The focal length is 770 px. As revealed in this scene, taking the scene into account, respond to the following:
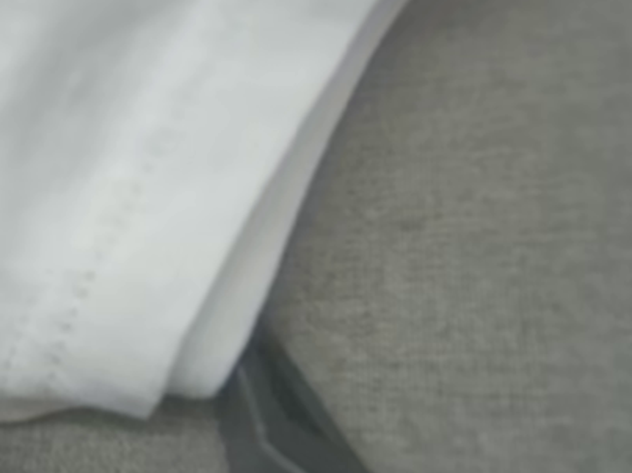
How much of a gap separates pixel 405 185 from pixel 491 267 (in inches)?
0.57

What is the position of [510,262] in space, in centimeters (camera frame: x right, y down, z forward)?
(2.0, 0.3, 9.5)

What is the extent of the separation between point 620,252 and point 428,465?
30 millimetres

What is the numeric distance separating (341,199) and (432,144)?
0.041 ft

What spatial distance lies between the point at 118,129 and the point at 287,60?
20 mm

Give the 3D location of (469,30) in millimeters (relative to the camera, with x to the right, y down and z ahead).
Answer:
(18, -26, 112)

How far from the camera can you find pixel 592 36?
4.25 inches

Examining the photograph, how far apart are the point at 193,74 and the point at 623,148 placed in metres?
0.05

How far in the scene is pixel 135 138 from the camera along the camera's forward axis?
0.09 m

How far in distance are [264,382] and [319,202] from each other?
0.03 meters

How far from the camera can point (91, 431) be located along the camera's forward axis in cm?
9.4

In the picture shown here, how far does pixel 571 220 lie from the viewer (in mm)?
97

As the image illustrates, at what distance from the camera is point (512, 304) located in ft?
0.30

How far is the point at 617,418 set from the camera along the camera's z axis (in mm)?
86

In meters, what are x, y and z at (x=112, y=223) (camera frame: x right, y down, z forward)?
(-0.022, -0.002, 0.084)

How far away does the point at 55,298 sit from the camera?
3.27 inches

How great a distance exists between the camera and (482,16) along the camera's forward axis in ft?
0.37

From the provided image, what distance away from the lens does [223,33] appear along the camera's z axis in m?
0.09
